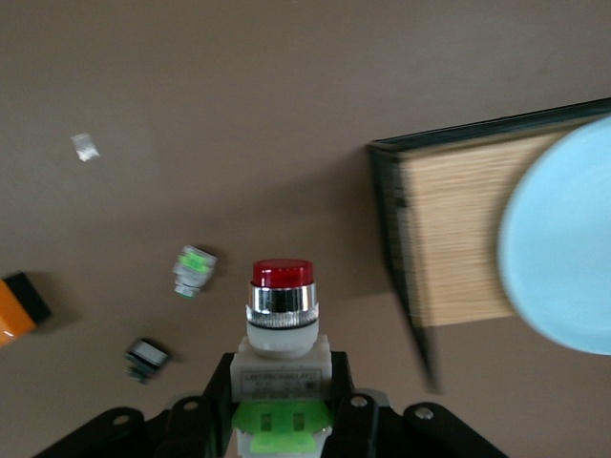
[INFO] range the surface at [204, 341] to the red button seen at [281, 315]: 42.2 cm
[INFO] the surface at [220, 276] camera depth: 49.1 cm
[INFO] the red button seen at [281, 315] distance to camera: 13.8 cm
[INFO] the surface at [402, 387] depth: 51.0 cm
